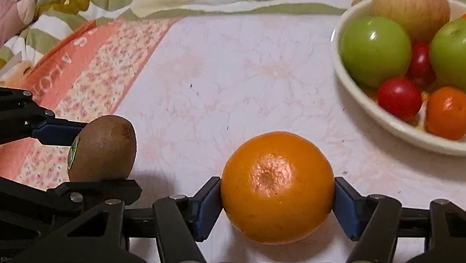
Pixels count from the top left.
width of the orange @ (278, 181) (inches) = 2.0
